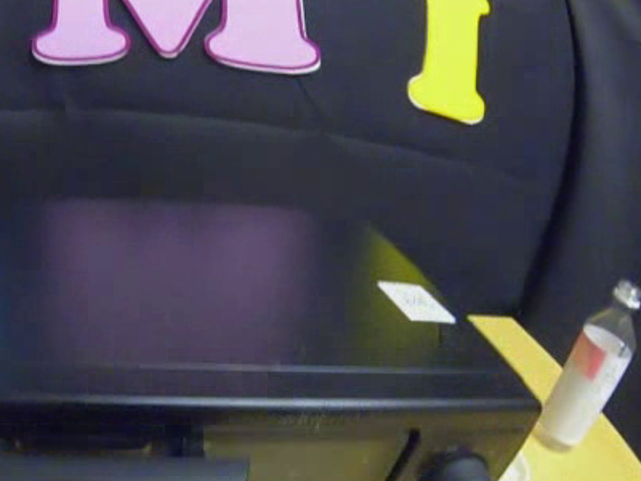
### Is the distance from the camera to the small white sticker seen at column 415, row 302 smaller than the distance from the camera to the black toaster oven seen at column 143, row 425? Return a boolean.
false

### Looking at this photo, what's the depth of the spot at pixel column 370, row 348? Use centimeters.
approx. 21.5 centimeters

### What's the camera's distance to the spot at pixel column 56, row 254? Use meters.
approx. 0.249 meters

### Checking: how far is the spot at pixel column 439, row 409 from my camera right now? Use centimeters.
approx. 18.8 centimeters

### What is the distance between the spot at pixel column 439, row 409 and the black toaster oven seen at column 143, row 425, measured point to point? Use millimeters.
approx. 110 millimeters

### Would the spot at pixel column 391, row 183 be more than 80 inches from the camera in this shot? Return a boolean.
false

